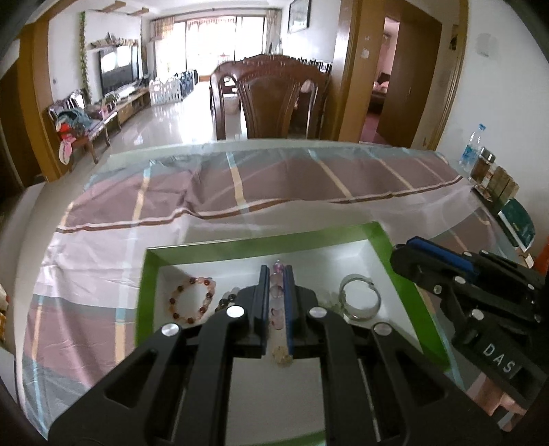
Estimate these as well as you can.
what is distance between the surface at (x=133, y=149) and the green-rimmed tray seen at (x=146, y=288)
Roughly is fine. 2.67 m
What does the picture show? A black gripper is over a green-rimmed white tray holding bracelets and other small items on a cloth-covered dining table, with a wooden chair and a living area behind.
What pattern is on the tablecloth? Stripes and plaid-like bands
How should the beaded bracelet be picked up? Pinch it gently and lift it slowly so its string isn't strained.
